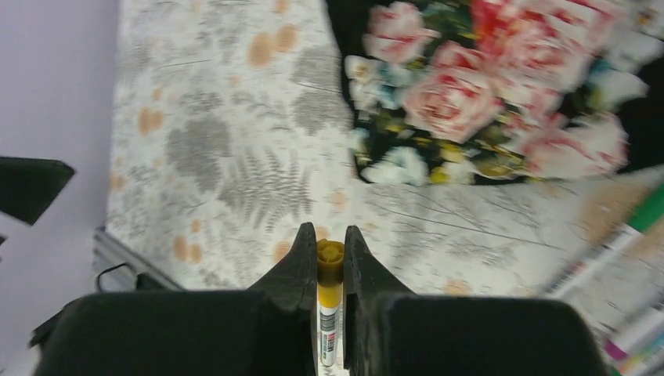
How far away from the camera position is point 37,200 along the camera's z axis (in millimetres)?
231

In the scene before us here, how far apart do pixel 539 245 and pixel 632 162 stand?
7.5 centimetres

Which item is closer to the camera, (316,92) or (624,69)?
(624,69)

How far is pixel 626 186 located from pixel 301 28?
0.308 meters

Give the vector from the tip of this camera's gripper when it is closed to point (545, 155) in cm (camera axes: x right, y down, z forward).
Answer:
(12.7, -3.9, 5.2)

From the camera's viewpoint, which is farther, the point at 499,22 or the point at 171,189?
the point at 171,189

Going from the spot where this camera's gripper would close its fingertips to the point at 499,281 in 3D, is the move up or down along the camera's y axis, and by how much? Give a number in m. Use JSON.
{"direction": "down", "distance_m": 0.048}

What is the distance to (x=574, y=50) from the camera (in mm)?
206

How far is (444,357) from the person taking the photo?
1.21 inches

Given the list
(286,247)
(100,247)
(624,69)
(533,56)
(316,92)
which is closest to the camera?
(624,69)

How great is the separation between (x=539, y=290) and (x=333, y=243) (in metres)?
0.191

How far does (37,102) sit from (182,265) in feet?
1.265

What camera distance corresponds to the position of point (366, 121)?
0.851 ft

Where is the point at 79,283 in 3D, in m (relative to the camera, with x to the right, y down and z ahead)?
(-0.520, 0.185, 0.683)

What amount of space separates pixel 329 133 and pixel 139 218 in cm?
41.2

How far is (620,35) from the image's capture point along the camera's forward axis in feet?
0.597

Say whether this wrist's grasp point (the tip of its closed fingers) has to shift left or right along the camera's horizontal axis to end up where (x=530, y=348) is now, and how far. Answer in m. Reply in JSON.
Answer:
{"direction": "right", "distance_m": 0.019}

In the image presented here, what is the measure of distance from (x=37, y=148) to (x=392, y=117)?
2.128 feet

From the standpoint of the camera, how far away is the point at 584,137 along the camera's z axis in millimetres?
189

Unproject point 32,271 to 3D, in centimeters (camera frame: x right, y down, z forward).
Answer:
(-55.4, 14.5, 61.5)

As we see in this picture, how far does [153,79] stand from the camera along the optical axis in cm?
53.1

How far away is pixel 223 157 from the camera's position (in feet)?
1.417

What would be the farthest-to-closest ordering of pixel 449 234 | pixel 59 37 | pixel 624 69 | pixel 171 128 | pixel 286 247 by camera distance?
pixel 59 37
pixel 171 128
pixel 286 247
pixel 449 234
pixel 624 69

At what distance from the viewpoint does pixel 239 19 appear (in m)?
0.407

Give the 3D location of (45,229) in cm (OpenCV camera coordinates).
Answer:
(-53.1, 6.9, 61.5)

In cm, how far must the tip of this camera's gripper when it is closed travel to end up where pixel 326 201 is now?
19.0

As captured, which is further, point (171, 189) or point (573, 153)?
point (171, 189)
